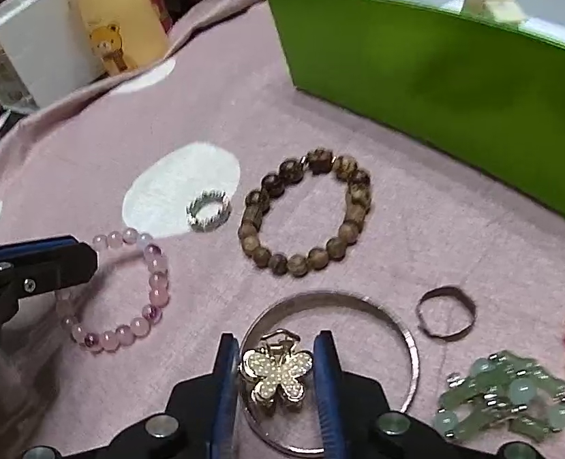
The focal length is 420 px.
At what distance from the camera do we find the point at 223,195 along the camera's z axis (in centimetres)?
20.5

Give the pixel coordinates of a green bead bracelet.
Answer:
[502, 403]

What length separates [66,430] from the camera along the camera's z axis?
0.139 meters

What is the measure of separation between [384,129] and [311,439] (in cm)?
15.7

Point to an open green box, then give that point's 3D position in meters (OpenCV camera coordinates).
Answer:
(524, 95), at (0.088, -0.049, 0.129)

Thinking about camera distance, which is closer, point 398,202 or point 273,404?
point 273,404

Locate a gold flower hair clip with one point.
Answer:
[277,376]

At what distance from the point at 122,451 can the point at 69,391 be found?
0.357 feet

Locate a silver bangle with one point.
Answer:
(339,304)

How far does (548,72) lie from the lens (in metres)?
0.114

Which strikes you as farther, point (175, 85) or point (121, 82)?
point (121, 82)

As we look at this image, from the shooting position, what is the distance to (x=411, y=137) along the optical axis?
20.3cm

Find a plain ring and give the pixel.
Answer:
(446, 314)

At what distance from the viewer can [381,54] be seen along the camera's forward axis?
17.8 cm

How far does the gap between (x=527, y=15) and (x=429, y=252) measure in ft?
0.852

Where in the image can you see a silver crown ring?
(208, 211)

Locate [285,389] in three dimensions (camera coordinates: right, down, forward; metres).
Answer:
(0.001, 0.049, 0.122)

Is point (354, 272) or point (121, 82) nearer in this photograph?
point (354, 272)

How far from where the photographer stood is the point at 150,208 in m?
0.218

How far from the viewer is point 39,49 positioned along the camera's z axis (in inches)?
13.29

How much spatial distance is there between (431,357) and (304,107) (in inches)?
6.59

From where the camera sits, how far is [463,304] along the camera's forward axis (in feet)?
0.451

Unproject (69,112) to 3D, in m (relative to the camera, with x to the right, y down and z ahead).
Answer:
(-0.194, -0.109, 0.340)
